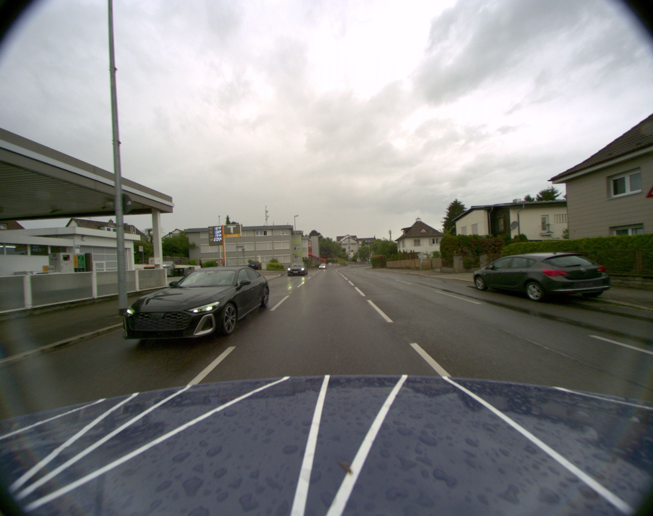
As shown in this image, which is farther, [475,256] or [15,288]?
[475,256]

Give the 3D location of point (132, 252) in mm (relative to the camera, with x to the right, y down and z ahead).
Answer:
(-18590, -737, 21836)

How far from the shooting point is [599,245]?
9.00m

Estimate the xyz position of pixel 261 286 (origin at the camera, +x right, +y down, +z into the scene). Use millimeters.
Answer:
(-2095, 810, 7261)

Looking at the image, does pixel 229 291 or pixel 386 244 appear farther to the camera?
pixel 386 244

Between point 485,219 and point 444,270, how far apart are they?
14.0m

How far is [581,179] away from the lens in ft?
46.9

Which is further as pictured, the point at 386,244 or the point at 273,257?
the point at 386,244

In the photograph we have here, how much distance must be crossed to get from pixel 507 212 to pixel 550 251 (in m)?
19.2

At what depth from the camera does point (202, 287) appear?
6.65 m

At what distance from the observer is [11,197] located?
9394 millimetres

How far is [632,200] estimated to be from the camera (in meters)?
12.0

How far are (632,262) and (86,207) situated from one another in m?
23.1

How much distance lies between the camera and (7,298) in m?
6.33

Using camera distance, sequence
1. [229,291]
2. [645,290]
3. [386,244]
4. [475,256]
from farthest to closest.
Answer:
[386,244], [475,256], [645,290], [229,291]

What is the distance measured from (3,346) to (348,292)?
10.0 meters

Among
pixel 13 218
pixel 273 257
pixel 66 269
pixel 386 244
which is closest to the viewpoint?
pixel 66 269

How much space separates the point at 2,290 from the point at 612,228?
26.1 meters

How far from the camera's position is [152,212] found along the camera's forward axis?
478 inches

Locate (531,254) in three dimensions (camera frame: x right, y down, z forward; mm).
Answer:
(10709, -323, 12078)

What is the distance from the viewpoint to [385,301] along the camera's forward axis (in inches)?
343

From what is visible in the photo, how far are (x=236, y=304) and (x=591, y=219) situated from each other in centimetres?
2028

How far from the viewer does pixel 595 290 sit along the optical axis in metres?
6.35
